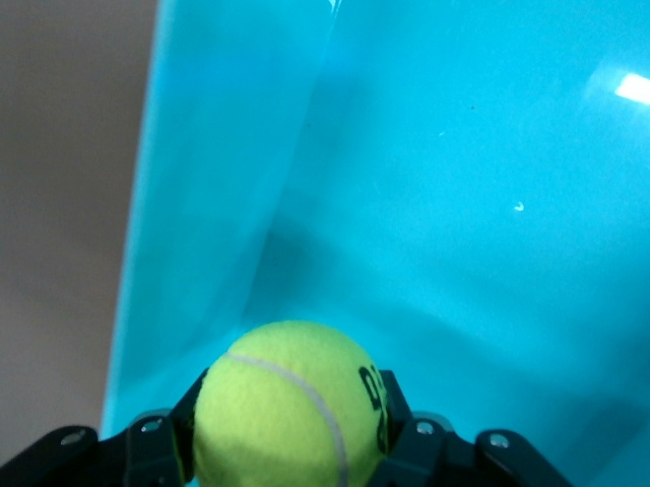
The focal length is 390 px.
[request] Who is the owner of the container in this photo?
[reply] The photo cannot show that.
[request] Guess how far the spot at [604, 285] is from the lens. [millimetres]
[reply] 180 millimeters
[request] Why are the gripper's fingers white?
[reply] They are black, not white.
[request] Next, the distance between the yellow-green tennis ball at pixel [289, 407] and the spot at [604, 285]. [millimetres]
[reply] 157 millimeters
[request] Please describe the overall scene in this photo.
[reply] A black gripper holds a yellow-green tennis ball with a pale seam and partly visible dark lettering. Behind it is a glossy blue bin whose surface shows a bright reflection and soft shadows. A plain grey-brown surface is visible along the left side.
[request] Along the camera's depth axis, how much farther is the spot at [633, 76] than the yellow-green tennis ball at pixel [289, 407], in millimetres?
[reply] 43 millimeters
